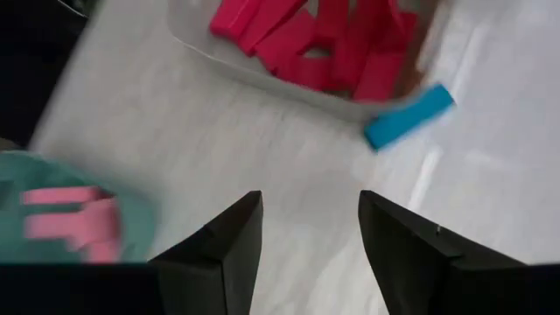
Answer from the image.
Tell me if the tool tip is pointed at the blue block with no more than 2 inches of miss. nope
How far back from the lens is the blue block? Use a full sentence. Relative to the camera, the blue block sits at a depth of 9.4 inches.
